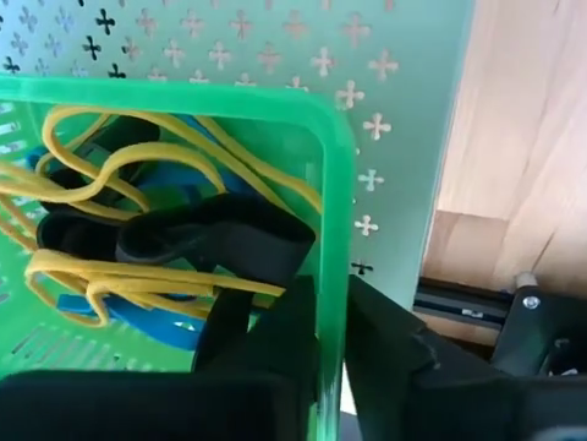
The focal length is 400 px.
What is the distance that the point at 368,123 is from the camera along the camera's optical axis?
0.354ft

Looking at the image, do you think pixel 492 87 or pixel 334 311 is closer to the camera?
pixel 334 311

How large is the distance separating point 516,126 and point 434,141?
162mm

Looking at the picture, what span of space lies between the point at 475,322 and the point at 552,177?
0.369 feet

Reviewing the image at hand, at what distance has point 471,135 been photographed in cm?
24.3

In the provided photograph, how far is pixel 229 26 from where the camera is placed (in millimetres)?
109

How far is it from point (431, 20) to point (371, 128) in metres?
0.029

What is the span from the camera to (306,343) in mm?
69

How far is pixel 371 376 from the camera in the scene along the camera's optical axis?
0.075m

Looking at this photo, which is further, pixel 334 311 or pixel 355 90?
pixel 355 90

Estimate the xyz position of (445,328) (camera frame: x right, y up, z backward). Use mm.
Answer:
(115, -82, -298)

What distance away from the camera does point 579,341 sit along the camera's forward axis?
0.841ft

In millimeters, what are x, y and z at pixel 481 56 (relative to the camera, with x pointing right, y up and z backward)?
(105, 91, -222)

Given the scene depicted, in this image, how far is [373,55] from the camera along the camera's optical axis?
0.100 metres

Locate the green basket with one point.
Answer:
(15, 158)

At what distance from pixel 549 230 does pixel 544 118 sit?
74 mm

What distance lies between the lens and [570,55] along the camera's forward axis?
0.684ft

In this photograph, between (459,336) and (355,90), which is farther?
(459,336)
